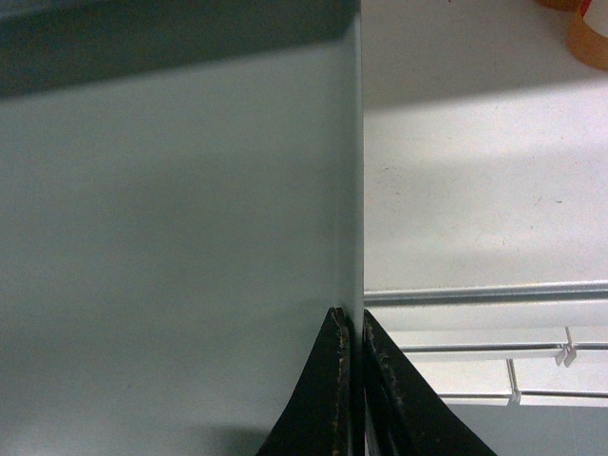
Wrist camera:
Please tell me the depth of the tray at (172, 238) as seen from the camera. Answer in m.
0.13 m
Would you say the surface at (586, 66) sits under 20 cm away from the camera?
nope
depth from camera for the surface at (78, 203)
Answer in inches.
5 in
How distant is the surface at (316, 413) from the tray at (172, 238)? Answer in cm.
8 cm
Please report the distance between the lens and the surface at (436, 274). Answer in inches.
8 in
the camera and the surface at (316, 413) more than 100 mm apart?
nope
